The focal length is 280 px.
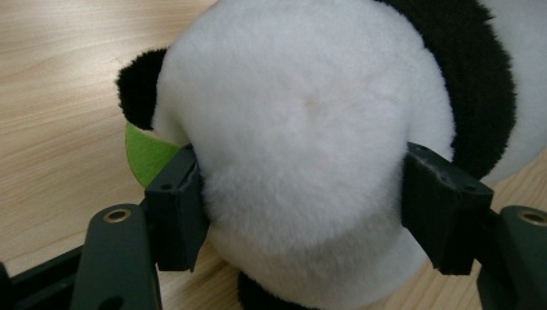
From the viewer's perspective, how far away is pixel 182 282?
13.0 cm

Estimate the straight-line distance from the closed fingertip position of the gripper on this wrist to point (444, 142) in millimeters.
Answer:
64

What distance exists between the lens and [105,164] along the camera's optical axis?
0.155 meters

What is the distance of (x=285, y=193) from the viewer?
88mm

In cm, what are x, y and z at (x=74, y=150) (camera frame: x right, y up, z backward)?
(-11.1, 0.3, -15.5)

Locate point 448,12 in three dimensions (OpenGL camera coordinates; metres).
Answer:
(0.068, 0.056, -0.108)

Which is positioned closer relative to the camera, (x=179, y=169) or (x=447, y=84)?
(x=179, y=169)

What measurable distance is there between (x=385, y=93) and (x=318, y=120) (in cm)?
2.5

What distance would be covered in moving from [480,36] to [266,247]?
116 mm

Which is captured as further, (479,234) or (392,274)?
(392,274)

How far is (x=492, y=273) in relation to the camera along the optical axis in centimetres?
6.2

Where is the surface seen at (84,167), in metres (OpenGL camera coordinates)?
(-0.103, -0.006, -0.151)

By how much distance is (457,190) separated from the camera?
0.064 meters

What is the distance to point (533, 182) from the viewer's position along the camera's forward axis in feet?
0.824

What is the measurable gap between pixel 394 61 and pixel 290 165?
52 millimetres

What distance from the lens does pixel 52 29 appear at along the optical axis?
0.680 feet

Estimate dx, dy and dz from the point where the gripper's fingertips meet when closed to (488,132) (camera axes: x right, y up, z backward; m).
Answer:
(0.084, 0.017, -0.008)

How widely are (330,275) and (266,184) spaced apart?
0.132ft

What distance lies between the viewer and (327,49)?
0.301ft

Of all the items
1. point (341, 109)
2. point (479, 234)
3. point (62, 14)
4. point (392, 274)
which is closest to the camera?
point (479, 234)

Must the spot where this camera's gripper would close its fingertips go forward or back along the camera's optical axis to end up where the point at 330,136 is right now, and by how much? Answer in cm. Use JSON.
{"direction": "back", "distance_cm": 2.6}

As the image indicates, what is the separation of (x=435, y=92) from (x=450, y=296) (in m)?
0.125

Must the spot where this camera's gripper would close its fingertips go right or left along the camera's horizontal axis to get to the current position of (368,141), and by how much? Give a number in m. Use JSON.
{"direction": "right", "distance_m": 0.020}

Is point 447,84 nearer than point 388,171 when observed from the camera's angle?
No

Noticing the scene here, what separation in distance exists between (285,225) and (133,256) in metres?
0.047

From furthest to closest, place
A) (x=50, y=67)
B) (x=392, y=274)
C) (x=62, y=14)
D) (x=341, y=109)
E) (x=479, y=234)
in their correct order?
(x=62, y=14), (x=50, y=67), (x=392, y=274), (x=341, y=109), (x=479, y=234)

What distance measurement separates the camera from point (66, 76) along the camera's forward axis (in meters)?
0.184
